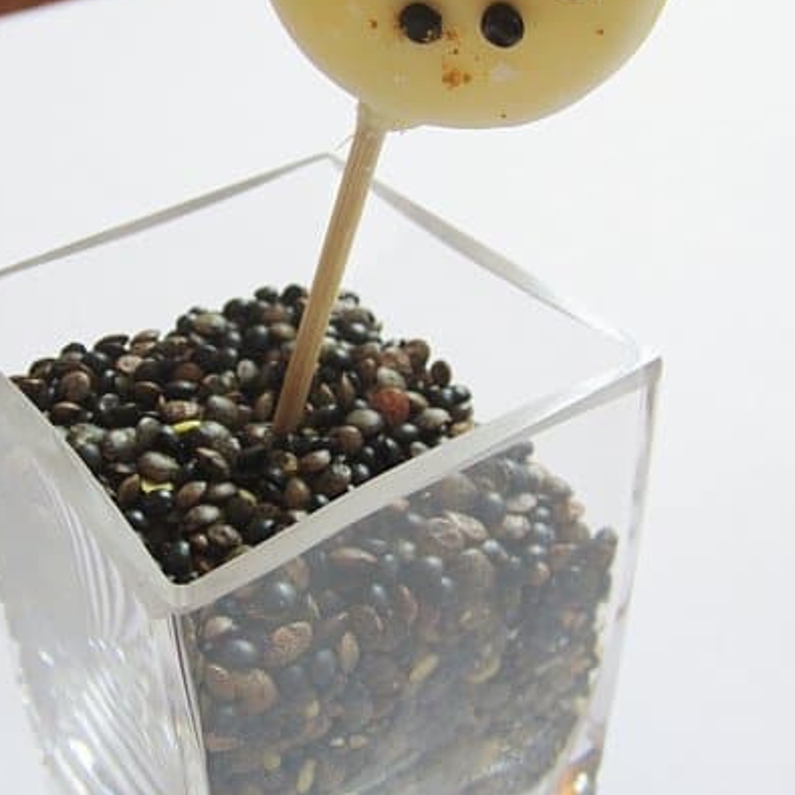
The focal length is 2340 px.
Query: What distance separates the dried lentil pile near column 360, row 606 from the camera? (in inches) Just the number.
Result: 9.9
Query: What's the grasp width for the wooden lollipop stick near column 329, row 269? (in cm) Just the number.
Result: 0.3
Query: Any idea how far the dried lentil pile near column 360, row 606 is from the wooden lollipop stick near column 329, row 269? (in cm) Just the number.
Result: 3.8
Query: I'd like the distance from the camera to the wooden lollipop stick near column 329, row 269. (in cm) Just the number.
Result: 26.1
